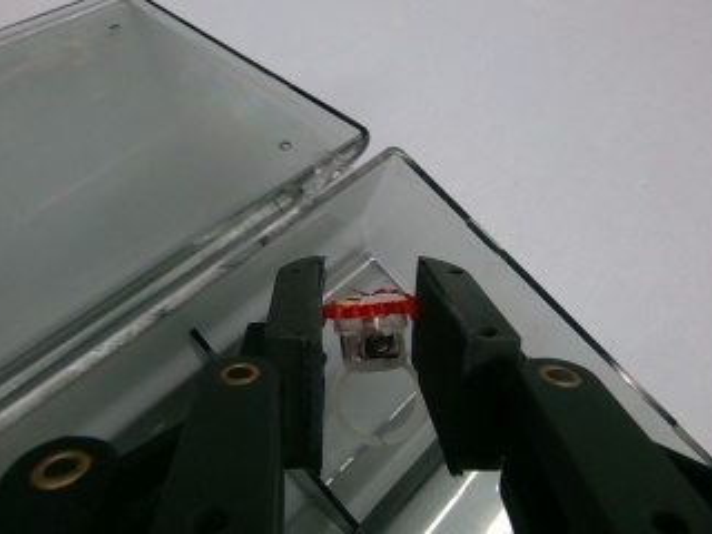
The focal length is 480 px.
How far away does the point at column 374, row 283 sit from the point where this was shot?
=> 15.4 cm
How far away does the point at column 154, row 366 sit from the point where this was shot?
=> 12.7 cm
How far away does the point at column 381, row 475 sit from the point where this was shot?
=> 13.3 cm
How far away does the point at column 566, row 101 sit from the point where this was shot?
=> 21.2 cm
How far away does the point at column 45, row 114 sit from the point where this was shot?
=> 15.2 cm
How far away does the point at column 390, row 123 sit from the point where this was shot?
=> 18.6 cm
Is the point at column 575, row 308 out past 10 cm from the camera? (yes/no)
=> yes
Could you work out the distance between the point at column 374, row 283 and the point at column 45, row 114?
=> 12.1 cm
